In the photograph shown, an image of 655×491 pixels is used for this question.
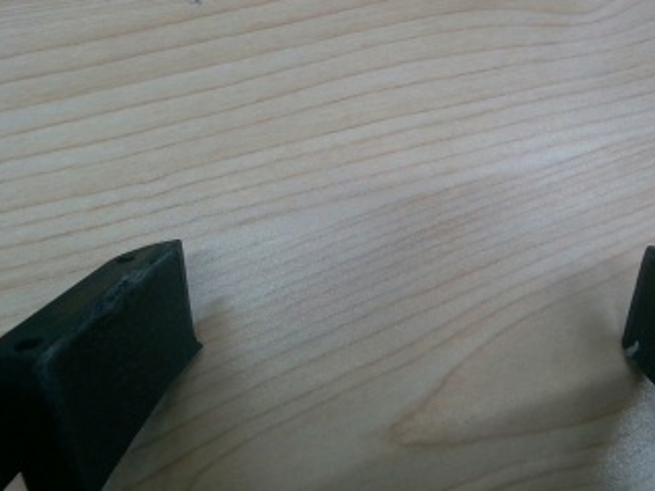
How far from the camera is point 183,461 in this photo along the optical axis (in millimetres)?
94

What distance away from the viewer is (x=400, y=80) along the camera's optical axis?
13.1cm

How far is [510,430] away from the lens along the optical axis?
90 mm

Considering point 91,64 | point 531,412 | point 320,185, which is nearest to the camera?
point 531,412

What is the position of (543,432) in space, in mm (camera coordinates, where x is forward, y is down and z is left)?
(90, 40, -46)

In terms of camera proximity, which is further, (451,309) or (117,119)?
(117,119)

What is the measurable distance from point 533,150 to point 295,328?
0.261 feet

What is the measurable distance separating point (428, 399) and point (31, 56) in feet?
0.509

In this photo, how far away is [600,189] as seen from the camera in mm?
111

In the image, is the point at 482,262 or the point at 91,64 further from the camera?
the point at 91,64

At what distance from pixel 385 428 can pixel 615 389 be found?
0.051 meters

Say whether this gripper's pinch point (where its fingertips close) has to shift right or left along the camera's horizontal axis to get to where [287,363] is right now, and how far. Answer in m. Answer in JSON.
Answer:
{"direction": "left", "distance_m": 0.028}

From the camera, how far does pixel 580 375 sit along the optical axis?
94 millimetres

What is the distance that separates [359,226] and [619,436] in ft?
0.244

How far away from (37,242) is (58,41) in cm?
7.1

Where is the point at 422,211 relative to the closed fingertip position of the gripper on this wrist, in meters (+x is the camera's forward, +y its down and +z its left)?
(0.001, -0.016, -0.005)

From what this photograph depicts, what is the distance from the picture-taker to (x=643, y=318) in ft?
0.255

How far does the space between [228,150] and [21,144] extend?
0.193 ft

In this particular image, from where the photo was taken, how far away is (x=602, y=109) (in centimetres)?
12.1

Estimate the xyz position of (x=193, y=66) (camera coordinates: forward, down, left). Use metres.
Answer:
(0.140, -0.055, 0.041)

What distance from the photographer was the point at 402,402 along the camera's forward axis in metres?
0.095

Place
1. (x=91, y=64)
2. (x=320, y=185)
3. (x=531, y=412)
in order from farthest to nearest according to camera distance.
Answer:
(x=91, y=64) → (x=320, y=185) → (x=531, y=412)

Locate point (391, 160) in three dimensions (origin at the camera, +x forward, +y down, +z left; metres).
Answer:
(0.120, -0.023, -0.018)

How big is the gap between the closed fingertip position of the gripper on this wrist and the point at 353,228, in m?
0.018

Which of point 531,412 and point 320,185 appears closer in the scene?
point 531,412

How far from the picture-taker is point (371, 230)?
0.367 ft

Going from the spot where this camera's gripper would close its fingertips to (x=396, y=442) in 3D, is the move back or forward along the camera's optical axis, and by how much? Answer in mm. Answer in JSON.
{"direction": "back", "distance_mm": 21}
